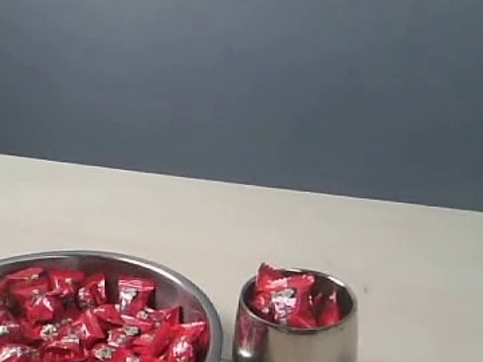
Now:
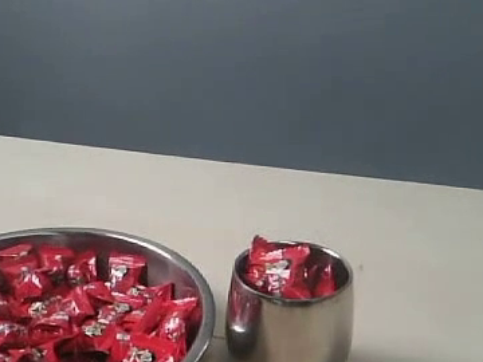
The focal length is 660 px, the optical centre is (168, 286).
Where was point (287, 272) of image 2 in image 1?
[293, 301]
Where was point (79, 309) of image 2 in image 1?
[90, 332]
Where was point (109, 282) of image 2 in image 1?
[118, 304]
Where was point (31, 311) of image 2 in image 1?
[42, 334]
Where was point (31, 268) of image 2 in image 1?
[42, 291]
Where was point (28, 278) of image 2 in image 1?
[40, 300]
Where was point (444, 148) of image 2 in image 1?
[448, 168]
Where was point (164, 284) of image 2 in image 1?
[172, 308]
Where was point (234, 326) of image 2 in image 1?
[240, 351]
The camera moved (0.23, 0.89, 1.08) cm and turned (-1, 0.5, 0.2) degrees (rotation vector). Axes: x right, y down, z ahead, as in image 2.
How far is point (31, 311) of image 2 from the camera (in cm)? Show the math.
Match in image 1: (42, 334)
Lens distortion: small
Corrected for the turn = (42, 334) rotated by (1, -0.5, -0.2) degrees = (36, 323)
Parallax in y = 323 - 311 = 12 px
Pixels from centre = 323 - 286 = 37 px
Depth = (focal length * move down - pixels from centre * move ahead) / parallax = (660 * 0.89 - 37 * 1.08) / 12 = (587.4 - 39.96) / 12 = 547.44 / 12 = 45.6 cm
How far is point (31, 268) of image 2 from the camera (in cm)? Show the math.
Match in image 1: (42, 291)
Lens distortion: small
Corrected for the turn = (42, 291) rotated by (1, -0.5, -0.2) degrees = (36, 280)
Parallax in y = 280 - 268 = 12 px
Pixels from centre = 280 - 286 = -6 px
Depth = (focal length * move down - pixels from centre * move ahead) / parallax = (660 * 0.89 - (-6) * 1.08) / 12 = (587.4 - (-6.48)) / 12 = 593.88 / 12 = 49.5 cm
